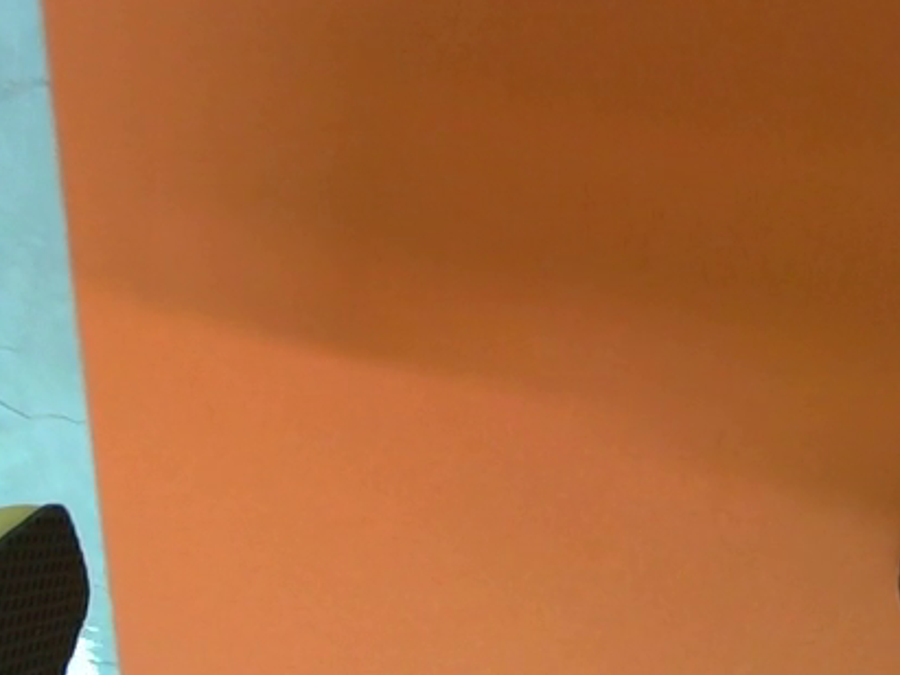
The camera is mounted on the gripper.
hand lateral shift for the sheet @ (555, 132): right by 7 mm
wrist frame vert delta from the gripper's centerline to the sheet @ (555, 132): up by 40 mm
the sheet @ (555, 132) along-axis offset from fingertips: 20 mm
